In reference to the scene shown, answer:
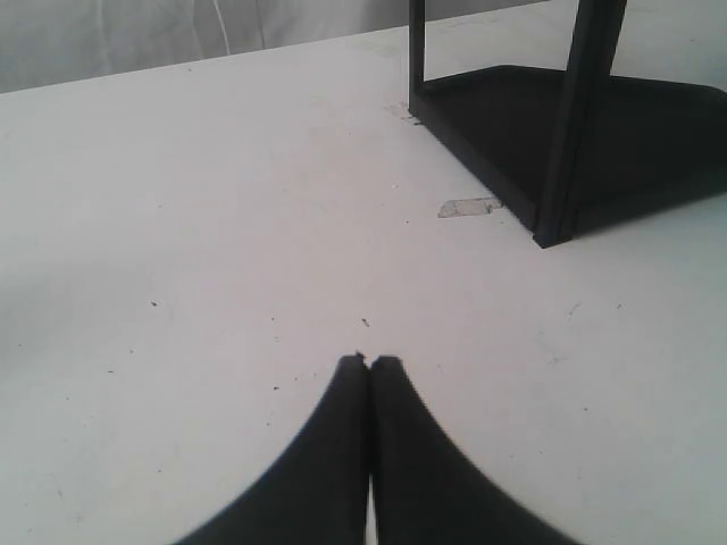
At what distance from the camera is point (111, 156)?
56.8 centimetres

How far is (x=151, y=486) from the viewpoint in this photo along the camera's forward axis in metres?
0.274

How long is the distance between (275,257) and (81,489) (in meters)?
0.196

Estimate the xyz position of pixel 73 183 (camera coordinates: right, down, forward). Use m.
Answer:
(-0.270, -0.060, 0.528)

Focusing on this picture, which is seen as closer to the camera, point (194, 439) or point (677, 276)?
point (194, 439)

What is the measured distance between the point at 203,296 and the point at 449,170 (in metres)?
0.249

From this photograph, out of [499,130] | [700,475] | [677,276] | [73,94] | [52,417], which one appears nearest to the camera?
[700,475]

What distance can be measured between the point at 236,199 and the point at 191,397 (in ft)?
0.710

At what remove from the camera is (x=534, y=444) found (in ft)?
0.919

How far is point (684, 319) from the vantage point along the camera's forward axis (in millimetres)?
346

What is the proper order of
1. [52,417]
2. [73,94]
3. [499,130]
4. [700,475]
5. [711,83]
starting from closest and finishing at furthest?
1. [700,475]
2. [52,417]
3. [499,130]
4. [711,83]
5. [73,94]

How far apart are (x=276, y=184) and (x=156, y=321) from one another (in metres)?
0.182

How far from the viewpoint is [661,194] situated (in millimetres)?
426

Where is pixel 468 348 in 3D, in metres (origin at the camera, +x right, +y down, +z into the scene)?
(0.064, 0.060, 0.334)

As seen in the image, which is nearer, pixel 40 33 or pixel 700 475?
pixel 700 475

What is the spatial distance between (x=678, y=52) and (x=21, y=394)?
0.759 metres

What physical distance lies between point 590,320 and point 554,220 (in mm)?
81

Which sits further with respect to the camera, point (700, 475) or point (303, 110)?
point (303, 110)

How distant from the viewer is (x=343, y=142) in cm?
56.6

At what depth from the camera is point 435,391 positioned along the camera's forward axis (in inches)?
12.18

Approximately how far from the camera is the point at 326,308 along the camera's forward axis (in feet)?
1.216

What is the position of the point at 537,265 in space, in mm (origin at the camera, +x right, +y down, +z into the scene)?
(125, 13, 397)

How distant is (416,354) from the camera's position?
33.2 cm
